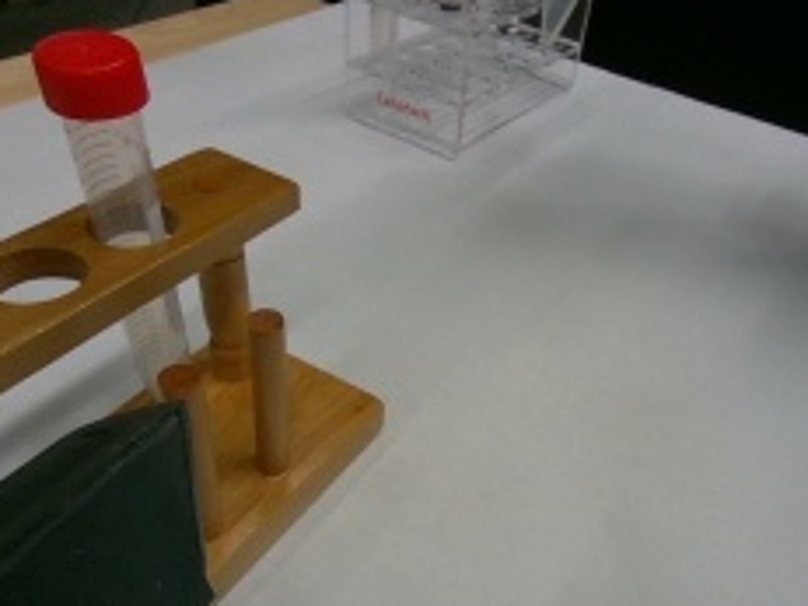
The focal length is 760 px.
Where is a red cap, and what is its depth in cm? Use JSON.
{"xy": [85, 61], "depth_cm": 15.6}
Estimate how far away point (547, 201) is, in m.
0.416
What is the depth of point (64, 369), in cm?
27.4
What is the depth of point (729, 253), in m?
0.401
